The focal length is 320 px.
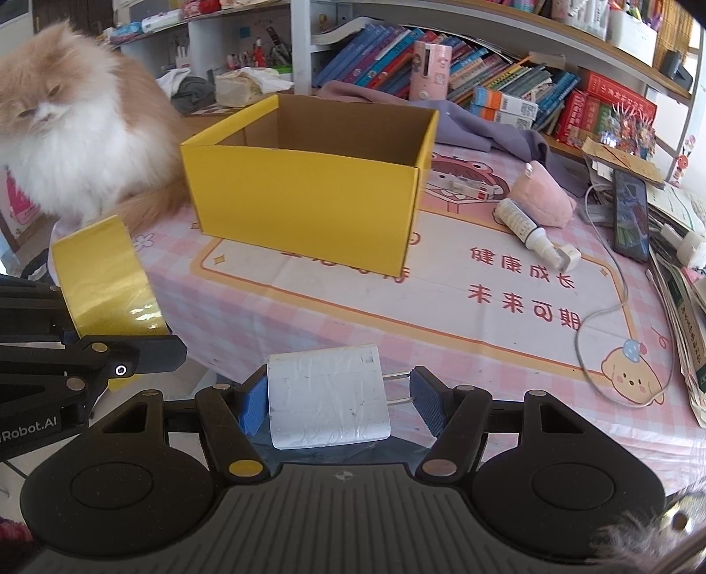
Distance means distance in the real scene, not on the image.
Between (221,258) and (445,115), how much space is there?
50.3cm

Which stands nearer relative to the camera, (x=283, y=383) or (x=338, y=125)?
(x=283, y=383)

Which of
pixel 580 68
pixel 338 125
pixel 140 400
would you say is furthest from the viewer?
pixel 580 68

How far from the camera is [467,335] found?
27.2 cm

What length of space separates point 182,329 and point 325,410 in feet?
1.009

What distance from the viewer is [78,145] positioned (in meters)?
0.259

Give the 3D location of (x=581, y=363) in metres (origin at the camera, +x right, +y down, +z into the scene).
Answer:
(0.228, 0.066, 0.247)

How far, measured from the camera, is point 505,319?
0.285 m

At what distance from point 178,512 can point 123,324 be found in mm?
112

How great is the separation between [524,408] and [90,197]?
49.6 cm

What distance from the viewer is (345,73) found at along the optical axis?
2.278 ft

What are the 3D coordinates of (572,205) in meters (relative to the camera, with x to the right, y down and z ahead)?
(0.325, -0.125, 0.368)

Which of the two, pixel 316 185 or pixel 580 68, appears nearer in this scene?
pixel 316 185

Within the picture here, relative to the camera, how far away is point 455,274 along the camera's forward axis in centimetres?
32.5

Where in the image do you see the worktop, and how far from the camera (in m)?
(441, 309), 0.292 m

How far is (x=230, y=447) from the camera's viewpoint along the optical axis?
0.062 m

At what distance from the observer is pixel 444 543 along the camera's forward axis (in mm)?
35

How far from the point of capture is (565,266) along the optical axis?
1.056 feet
